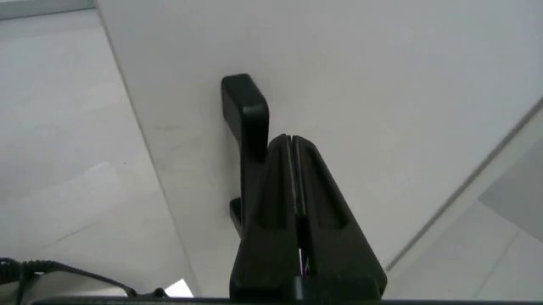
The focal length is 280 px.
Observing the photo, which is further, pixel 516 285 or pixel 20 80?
pixel 20 80

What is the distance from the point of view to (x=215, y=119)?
0.149 metres

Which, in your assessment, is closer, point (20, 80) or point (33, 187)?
point (33, 187)

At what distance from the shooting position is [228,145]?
0.533 ft

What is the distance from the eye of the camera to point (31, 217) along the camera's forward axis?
2.537 feet

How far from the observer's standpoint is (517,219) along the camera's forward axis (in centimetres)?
90.8

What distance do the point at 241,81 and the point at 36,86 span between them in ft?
4.754

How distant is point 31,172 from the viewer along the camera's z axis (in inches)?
34.40

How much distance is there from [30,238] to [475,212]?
138.3 cm

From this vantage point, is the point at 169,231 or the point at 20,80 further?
the point at 20,80

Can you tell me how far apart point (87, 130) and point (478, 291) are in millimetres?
1372

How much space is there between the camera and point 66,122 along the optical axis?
1045 mm

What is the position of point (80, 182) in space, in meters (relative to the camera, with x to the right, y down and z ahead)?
(-0.606, 0.100, 0.873)

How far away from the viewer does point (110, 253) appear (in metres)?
0.744

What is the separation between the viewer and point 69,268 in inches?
20.66

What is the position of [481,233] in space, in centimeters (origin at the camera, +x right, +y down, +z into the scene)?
(69.2, 27.1, 90.6)

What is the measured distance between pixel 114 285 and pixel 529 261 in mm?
1127

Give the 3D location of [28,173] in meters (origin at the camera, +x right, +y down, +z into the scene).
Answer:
(-0.769, 0.070, 0.870)

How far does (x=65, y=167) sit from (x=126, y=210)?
0.906 feet

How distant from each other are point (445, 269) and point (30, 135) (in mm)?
1441

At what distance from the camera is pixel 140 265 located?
0.735m
